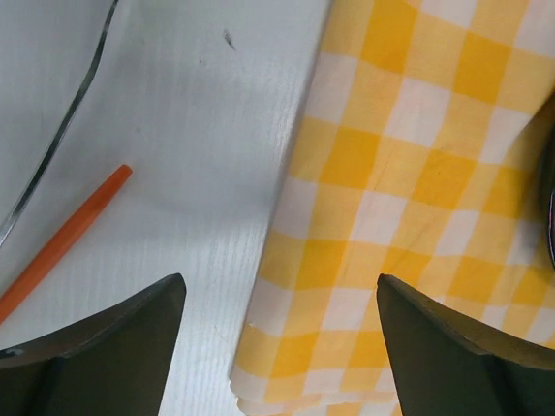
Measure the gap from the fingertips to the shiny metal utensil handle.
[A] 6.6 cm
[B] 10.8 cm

B

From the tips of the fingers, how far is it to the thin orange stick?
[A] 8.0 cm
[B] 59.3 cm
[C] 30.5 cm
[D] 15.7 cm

A

